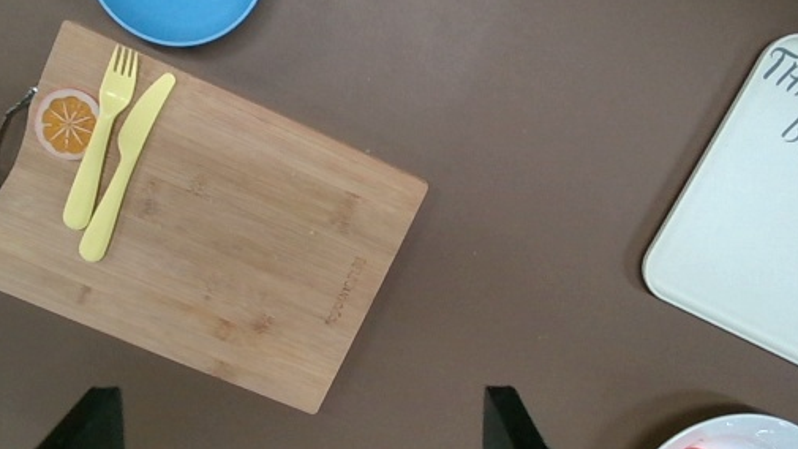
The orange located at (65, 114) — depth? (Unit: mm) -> It's about 502 mm away.
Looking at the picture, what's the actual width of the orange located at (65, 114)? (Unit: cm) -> Around 4.8 cm, I'd say.
